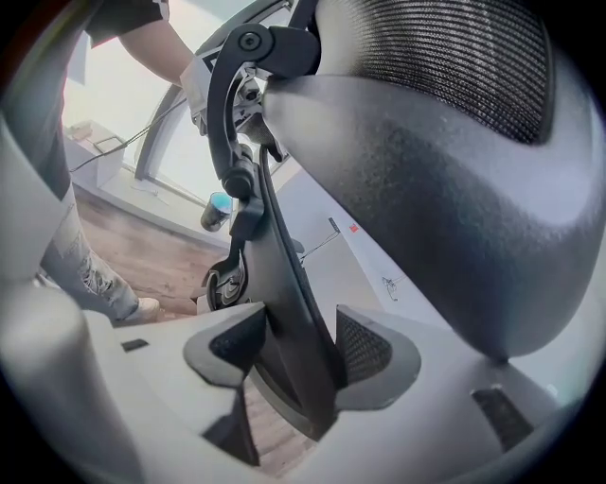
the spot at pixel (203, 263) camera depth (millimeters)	970
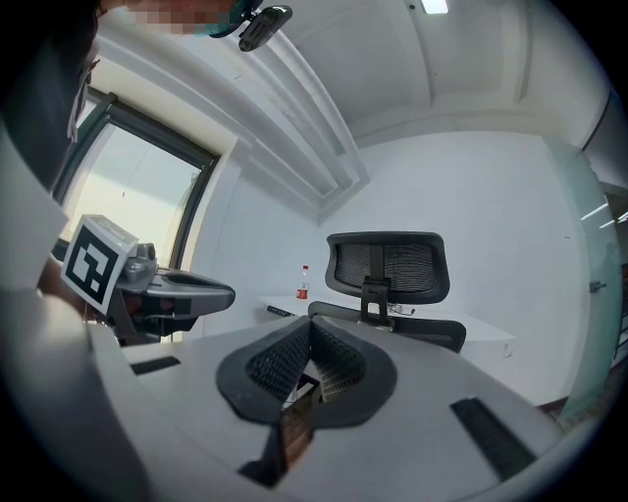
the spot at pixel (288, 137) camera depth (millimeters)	937
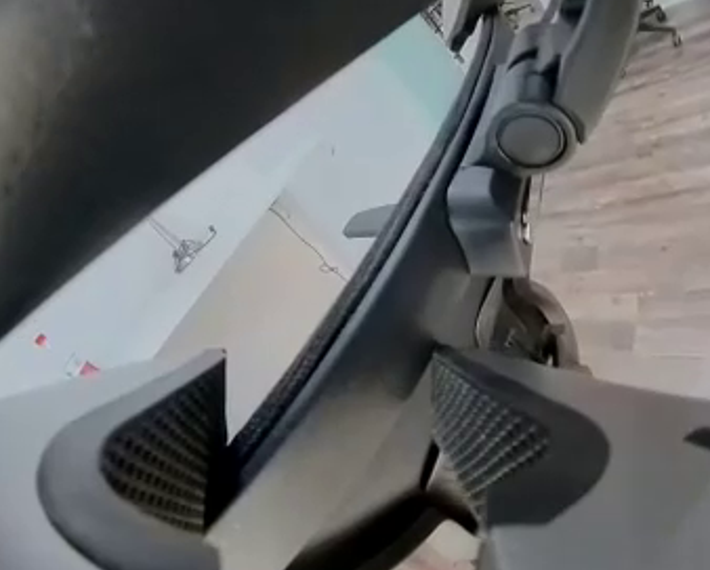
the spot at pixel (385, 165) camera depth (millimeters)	1830
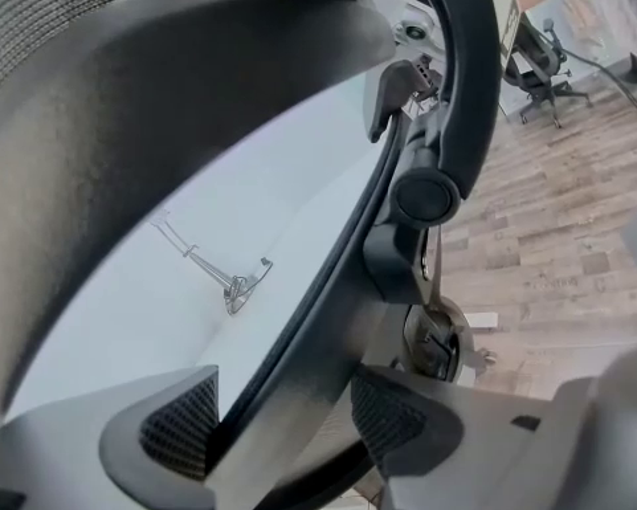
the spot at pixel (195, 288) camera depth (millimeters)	575
